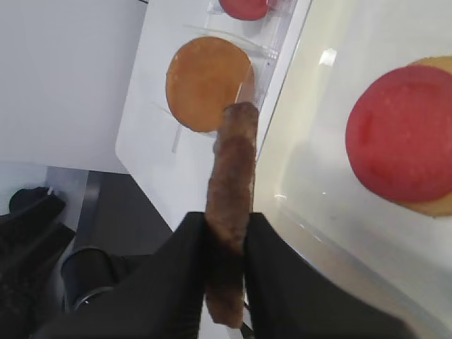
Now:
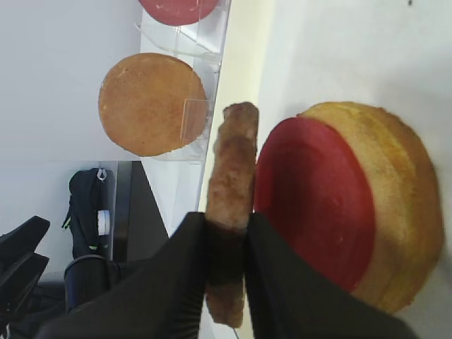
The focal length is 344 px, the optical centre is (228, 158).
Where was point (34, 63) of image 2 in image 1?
[26, 58]
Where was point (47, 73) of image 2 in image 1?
[37, 70]
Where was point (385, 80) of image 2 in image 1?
out of view
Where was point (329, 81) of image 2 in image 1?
[413, 52]
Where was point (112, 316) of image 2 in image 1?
on the gripper
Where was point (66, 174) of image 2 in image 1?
[6, 191]
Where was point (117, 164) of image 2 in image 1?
[87, 174]
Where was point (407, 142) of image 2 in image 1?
out of view
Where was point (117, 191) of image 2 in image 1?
[81, 204]
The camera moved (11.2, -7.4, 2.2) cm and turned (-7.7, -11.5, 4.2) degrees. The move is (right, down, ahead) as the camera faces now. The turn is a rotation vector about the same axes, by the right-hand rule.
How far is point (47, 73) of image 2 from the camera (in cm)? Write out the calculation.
Same point in image 1: (37, 70)
Lens distortion: small
Corrected for the turn = (37, 70) rotated by (7.7, 11.5, -4.2) degrees = (107, 40)
Shift in x = 107 − 47 = 60 px
Pixels from centre = 107 − 228 = -121 px
Depth = (focal length × move right − pixels from centre × move ahead) ÷ shift = (344 × 11.2 − (-121) × 2.2) ÷ 60 = (3852.8 − (-266.2)) ÷ 60 = 4119 ÷ 60 = 68.7 cm
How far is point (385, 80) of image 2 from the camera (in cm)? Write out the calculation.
Same point in image 1: out of view, so can't triangulate
Estimated depth ≈ 14.3 cm
